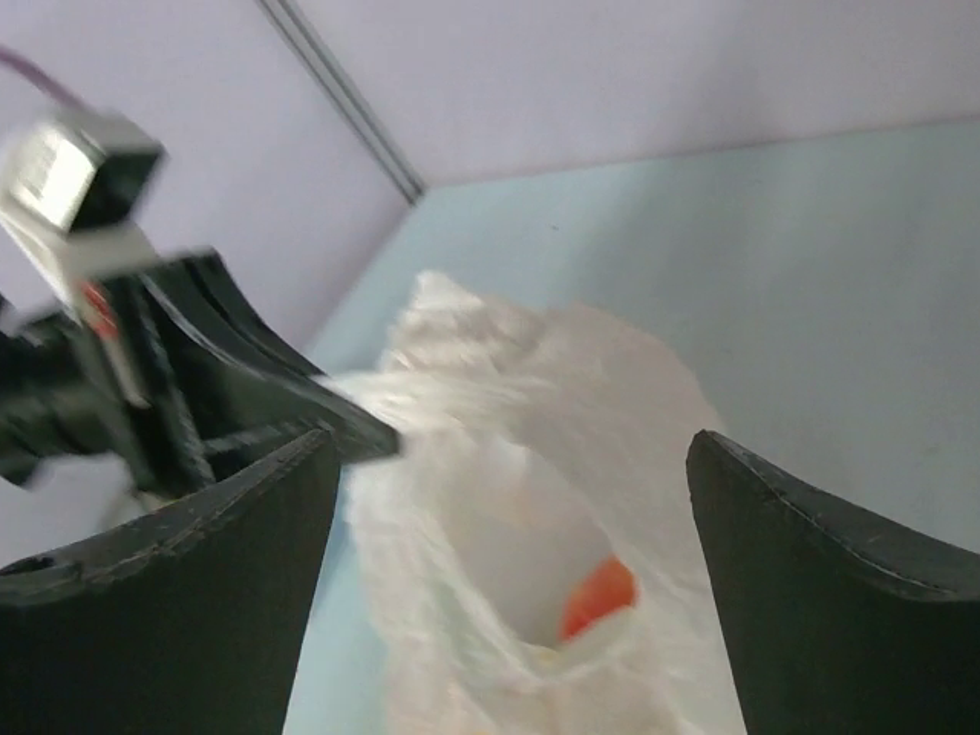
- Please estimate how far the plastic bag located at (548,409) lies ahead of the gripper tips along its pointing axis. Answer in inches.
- about 2.7 inches
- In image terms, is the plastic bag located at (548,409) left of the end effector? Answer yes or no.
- no
